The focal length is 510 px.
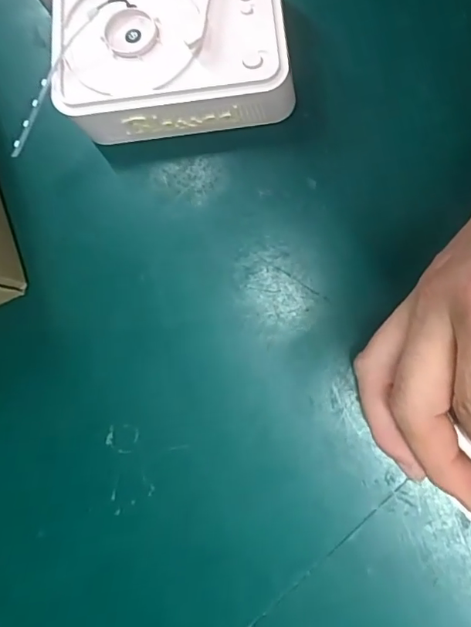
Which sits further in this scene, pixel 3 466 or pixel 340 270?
pixel 3 466

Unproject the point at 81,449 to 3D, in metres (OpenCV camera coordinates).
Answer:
(-0.072, 0.062, 0.296)

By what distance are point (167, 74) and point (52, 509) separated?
225 millimetres

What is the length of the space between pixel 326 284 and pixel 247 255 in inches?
1.89

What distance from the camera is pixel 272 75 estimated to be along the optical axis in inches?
9.76

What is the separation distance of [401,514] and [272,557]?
0.213ft

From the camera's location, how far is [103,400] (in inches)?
11.64

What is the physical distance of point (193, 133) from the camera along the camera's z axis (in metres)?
0.294

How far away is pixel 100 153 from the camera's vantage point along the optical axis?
0.307 metres

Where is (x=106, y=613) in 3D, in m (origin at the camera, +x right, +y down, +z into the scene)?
(-0.053, 0.131, 0.286)

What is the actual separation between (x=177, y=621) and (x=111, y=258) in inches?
7.01

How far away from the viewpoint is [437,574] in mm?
258

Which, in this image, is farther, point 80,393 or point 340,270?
point 80,393

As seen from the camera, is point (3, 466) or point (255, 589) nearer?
point (255, 589)

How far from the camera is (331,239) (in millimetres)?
274

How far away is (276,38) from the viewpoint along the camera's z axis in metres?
0.251

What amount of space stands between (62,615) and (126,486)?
2.29 inches

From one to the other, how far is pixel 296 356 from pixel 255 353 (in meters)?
0.022

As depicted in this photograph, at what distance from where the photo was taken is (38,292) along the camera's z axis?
0.306 m

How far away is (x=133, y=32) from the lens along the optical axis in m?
0.267

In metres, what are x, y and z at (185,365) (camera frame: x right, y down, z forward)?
(-0.023, 0.023, 0.289)
